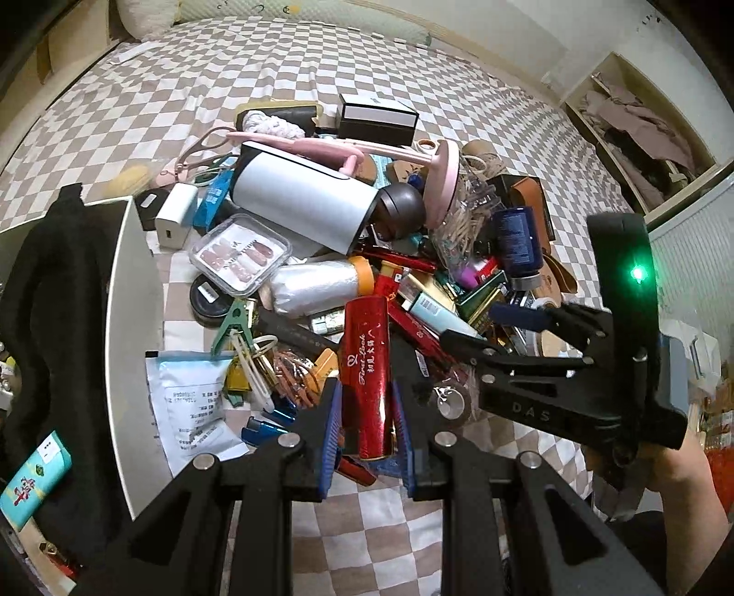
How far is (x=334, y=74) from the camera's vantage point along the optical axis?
1.342 ft

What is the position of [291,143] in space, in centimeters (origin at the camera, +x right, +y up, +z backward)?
(-6.8, 15.9, -22.3)

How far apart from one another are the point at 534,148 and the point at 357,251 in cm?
68.9

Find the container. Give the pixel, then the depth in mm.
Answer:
(133,321), 127 mm

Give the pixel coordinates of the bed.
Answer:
(229, 74)

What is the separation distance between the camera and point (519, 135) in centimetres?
57.0

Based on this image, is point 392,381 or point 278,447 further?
point 392,381

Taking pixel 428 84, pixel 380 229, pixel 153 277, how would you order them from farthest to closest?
1. pixel 428 84
2. pixel 380 229
3. pixel 153 277

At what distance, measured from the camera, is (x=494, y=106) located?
1.934 feet

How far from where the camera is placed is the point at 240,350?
0.607ft

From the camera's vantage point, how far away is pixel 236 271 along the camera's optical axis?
213 millimetres

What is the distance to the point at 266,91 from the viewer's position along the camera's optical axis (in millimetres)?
339

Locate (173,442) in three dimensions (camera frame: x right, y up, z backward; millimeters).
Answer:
(-128, -87, -144)

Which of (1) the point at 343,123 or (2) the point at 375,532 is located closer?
(2) the point at 375,532

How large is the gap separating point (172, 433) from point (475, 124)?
2.379ft

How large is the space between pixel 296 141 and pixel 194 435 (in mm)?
259

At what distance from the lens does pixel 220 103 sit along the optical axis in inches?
11.94

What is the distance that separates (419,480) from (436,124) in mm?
564

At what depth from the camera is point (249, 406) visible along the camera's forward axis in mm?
209
